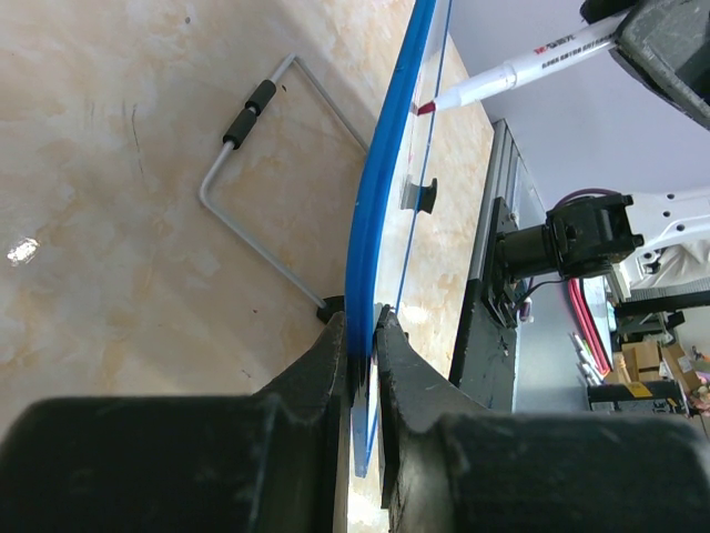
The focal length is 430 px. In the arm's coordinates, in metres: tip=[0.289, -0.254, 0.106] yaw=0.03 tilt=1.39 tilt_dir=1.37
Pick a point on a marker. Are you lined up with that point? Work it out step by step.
Marker: pixel (595, 39)
Spot straight below the gripper: (209, 357)
Offset right in the picture ≈ 0.023 m
Offset up in the picture ≈ 0.091 m
Picture right, in the arm's axes = (cos(yaw), sin(yaw)) = (cos(0.03), sin(0.03)) = (1.000, 0.030)
Picture up, in the arm's axes = (-sin(yaw), cos(yaw)) = (-0.030, 1.000)
Move = offset right · picture right + offset up · picture up = 0.023 · (1.000, 0.030) + 0.091 · (-0.030, 1.000) = (0.020, 0.092) m
Goal = tip + move = (0.289, -0.254) + (0.020, 0.092) = (0.309, -0.162) m
Distance to move = √(0.020² + 0.092²) = 0.094 m
Lined up (within 0.02 m)? 0.094 ≥ 0.02, so no
